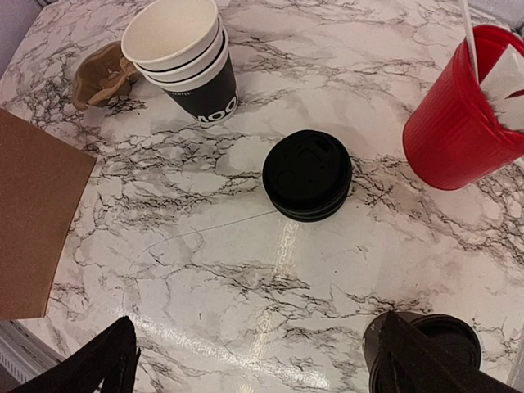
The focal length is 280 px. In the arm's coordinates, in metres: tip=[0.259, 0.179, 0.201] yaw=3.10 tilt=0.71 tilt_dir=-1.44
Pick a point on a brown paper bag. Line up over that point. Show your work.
Brown paper bag: at (44, 173)
Spot straight below the gripper: (284, 288)
Gap right in the image ~ -0.271 m
Gap up in the image ~ 0.120 m
Image right, in the arm's axes = (cos(yaw), sin(yaw)) = (cos(3.10), sin(3.10)) = (-0.999, 0.042)
Image up, in the arm's axes = (-sin(yaw), cos(yaw)) = (-0.042, -0.999)
Move = gap right * image right + gap up * image up = -0.271 * (-0.999, 0.042) + 0.120 * (-0.042, -0.999) = (0.266, -0.131) m
Target = tip + move = (0.259, 0.179) + (0.266, -0.131) = (0.525, 0.048) m
Distance to move = sqrt(0.266**2 + (-0.131)**2) = 0.297 m
Already lined up (within 0.02 m)? 0.297 >= 0.02, so no
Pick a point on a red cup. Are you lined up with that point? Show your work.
Red cup: at (455, 141)
Spot straight below the gripper: (284, 288)
Gap right in the image ~ 0.153 m
Gap up in the image ~ 0.114 m
Image right, in the arm's axes = (cos(yaw), sin(yaw)) = (cos(3.10), sin(3.10)) = (-0.999, 0.042)
Image up, in the arm's axes = (-sin(yaw), cos(yaw)) = (-0.042, -0.999)
Move = gap right * image right + gap up * image up = 0.153 * (-0.999, 0.042) + 0.114 * (-0.042, -0.999) = (-0.158, -0.107) m
Target = tip + move = (0.259, 0.179) + (-0.158, -0.107) = (0.101, 0.072) m
Distance to move = sqrt((-0.158)**2 + (-0.107)**2) = 0.191 m
Lined up (within 0.02 m)? 0.191 >= 0.02, so no
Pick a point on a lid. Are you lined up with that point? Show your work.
Lid: at (306, 173)
Spot straight below the gripper: (284, 288)
Gap right in the image ~ 0.026 m
Gap up in the image ~ 0.107 m
Image right, in the arm's axes = (cos(yaw), sin(yaw)) = (cos(3.10), sin(3.10)) = (-0.999, 0.042)
Image up, in the arm's axes = (-sin(yaw), cos(yaw)) = (-0.042, -0.999)
Move = gap right * image right + gap up * image up = 0.026 * (-0.999, 0.042) + 0.107 * (-0.042, -0.999) = (-0.030, -0.106) m
Target = tip + move = (0.259, 0.179) + (-0.030, -0.106) = (0.229, 0.073) m
Distance to move = sqrt((-0.030)**2 + (-0.106)**2) = 0.110 m
Lined up (within 0.02 m)? 0.110 >= 0.02, so no
